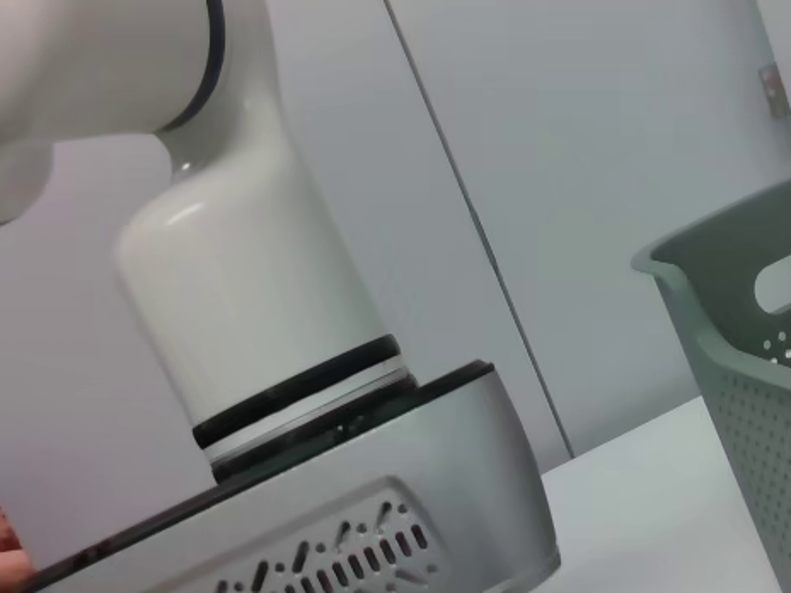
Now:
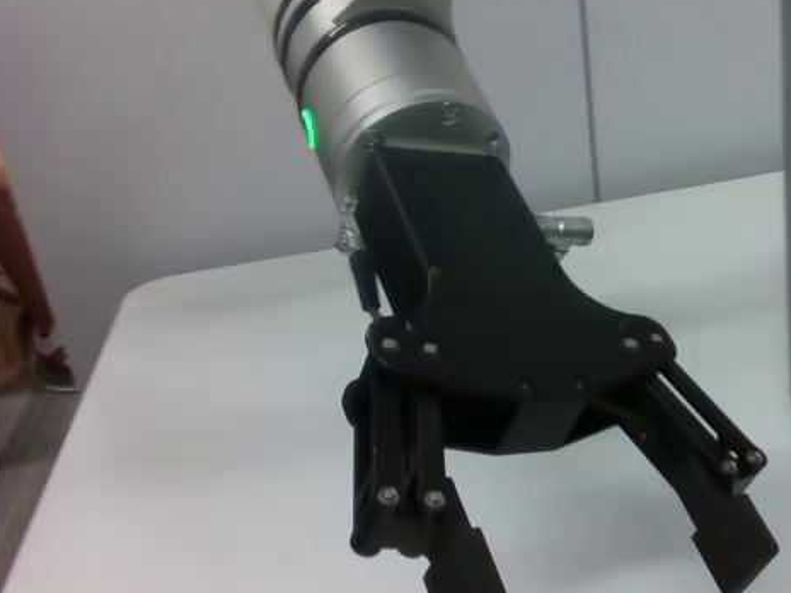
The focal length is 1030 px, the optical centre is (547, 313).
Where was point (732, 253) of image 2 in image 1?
[698, 472]
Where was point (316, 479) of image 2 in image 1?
out of view
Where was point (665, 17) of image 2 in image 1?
[580, 289]
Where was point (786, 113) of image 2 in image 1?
[693, 366]
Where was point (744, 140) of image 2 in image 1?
[679, 367]
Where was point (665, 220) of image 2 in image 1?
[634, 458]
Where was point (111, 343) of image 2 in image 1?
out of view
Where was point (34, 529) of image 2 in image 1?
out of view
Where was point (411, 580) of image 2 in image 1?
out of view
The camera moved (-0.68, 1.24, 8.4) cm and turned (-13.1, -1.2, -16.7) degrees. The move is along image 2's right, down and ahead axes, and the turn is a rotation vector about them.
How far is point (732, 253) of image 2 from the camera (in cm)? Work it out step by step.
Same point in image 1: (698, 472)
Lens distortion: small
Corrected for the turn = (698, 472) rotated by (13.1, 1.2, 16.7) degrees = (700, 278)
Shift in x = 700 - 732 = -32 px
Pixels from centre = 700 - 547 = 153 px
Depth = (focal length × move right - pixels from centre × move ahead) / shift = (1030 × (-0.68) - 153 × 8.4) / (-32) = (-700.4 - 1285.2) / (-32) = -1985.6 / (-32) = 62.0 cm
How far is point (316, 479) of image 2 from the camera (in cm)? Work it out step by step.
Same point in image 1: out of view, so can't triangulate
Estimated depth ≈ 45.6 cm
